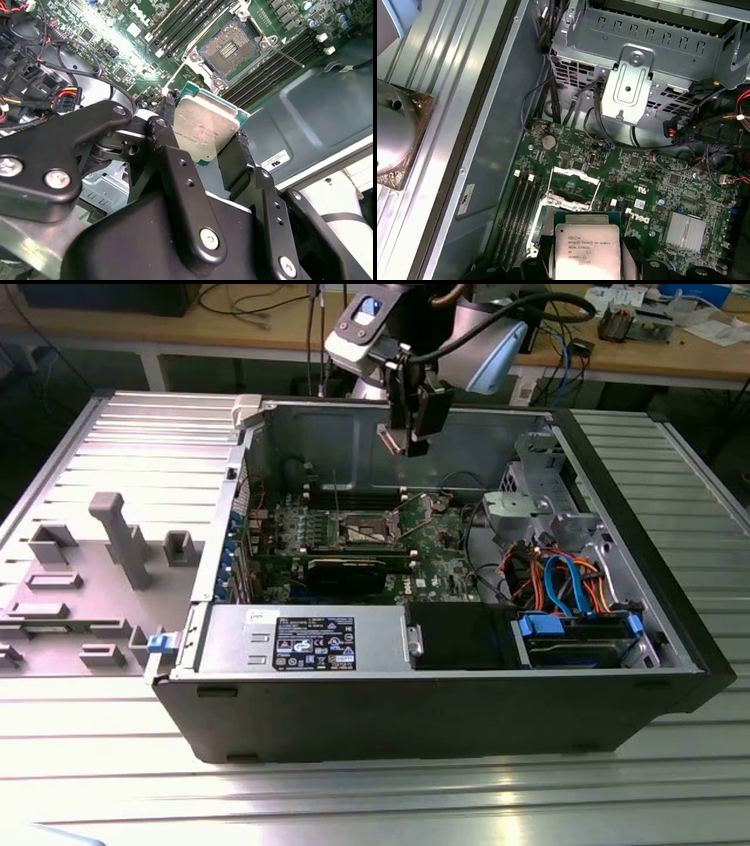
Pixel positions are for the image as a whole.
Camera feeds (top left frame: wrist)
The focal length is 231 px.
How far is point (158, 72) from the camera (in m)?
0.30
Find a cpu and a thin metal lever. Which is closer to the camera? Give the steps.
Cpu: at (204, 125), depth ~ 14.7 cm
Thin metal lever: at (287, 58), depth ~ 28.7 cm
Compare the depths: 14.7 < 28.7
Closer to the camera: cpu
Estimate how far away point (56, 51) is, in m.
0.28
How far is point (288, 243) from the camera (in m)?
0.08
